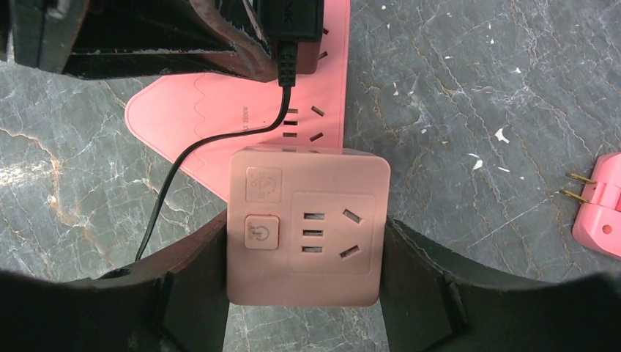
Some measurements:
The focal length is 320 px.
Operator: Is it more than 3in in a straight line from the gripper's fingertips to the pink socket block at (309, 198)? Return a boolean.
Robot: False
Operator: Which lateral direction in the image, right or left, should the small pink adapter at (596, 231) be shifted to align with the gripper?
Robot: left
Operator: When the small pink adapter is the comparison point, does the pink socket block at (309, 198) sit farther from the camera or closer to it?
Robot: closer
